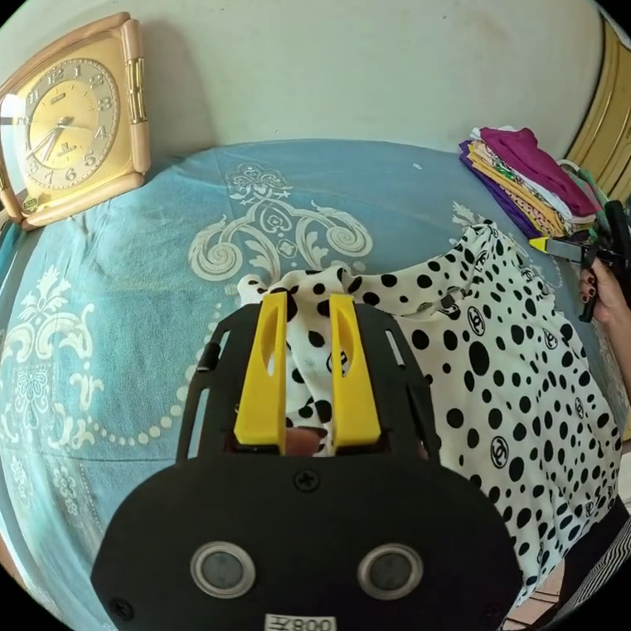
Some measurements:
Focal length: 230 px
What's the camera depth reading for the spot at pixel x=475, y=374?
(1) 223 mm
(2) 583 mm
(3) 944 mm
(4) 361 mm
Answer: 1
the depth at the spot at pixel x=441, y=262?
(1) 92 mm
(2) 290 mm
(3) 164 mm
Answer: 2
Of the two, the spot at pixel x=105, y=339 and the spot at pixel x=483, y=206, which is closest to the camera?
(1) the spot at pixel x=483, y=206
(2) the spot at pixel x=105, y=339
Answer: 2
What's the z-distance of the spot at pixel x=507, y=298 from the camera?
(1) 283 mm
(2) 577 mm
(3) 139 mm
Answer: 1
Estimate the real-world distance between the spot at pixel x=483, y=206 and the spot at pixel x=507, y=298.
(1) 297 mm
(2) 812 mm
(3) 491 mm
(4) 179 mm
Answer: 1
